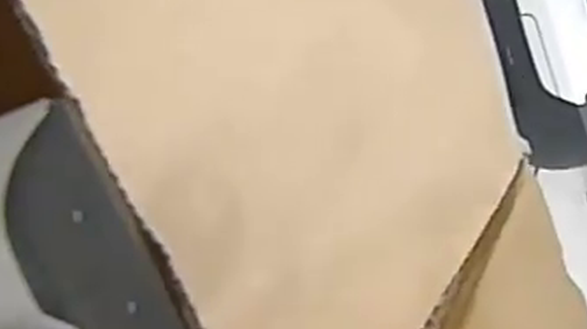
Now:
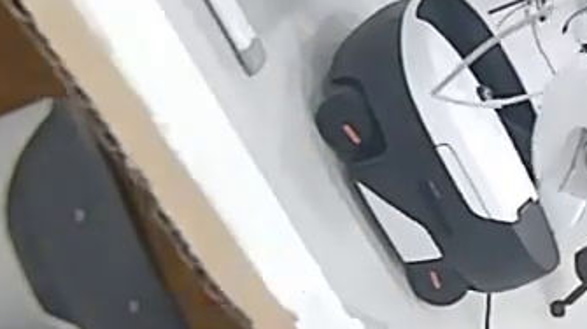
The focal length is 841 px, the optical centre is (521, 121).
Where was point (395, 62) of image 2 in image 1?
out of view
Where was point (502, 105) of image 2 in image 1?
out of view
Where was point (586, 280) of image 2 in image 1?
out of view
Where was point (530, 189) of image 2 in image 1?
out of view
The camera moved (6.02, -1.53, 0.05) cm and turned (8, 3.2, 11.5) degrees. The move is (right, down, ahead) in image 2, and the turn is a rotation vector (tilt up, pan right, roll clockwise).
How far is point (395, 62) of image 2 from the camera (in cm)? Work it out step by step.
Match in image 1: out of view, so can't triangulate
Depth by eye ~ 175.9 cm
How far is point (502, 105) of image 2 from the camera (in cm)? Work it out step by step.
Match in image 1: out of view, so can't triangulate
Depth by eye ~ 203.3 cm
